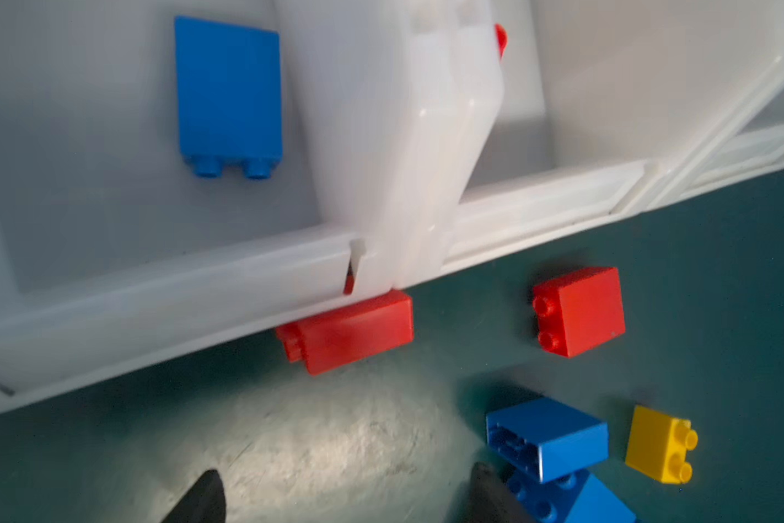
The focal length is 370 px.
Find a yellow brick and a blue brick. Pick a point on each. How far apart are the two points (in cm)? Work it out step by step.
Yellow brick: pixel (665, 437), depth: about 19.5 cm
Blue brick: pixel (227, 58), depth: about 11.6 cm
Difference in the image plane: about 25.3 cm
Depth difference = 19.5 - 11.6 = 7.9 cm
Distance = sqrt(difference in the image plane^2 + depth difference^2) = sqrt(25.3^2 + 7.9^2) = 26.5 cm
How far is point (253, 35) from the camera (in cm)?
11.8
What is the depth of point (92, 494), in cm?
12.5
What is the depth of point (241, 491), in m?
0.14
